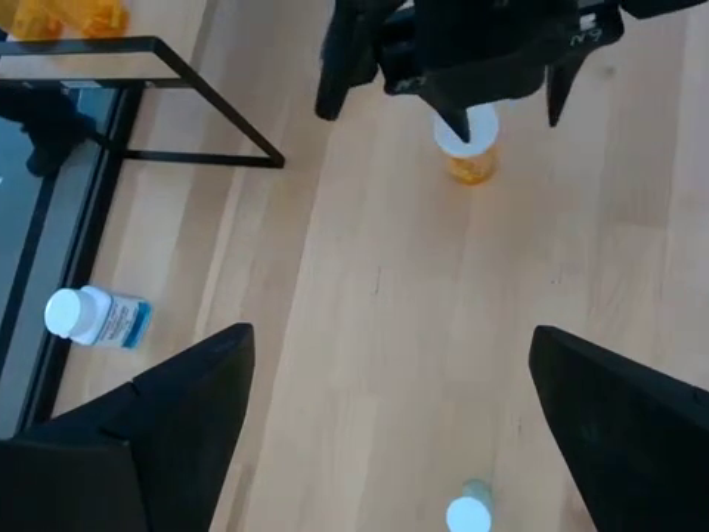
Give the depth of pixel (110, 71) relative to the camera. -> ~343 millimeters
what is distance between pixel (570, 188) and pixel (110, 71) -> ~357 millimeters
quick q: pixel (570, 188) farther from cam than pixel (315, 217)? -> no
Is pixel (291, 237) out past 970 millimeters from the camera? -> no
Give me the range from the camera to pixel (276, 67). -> ~488 millimeters
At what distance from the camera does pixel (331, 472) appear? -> ~383 millimeters
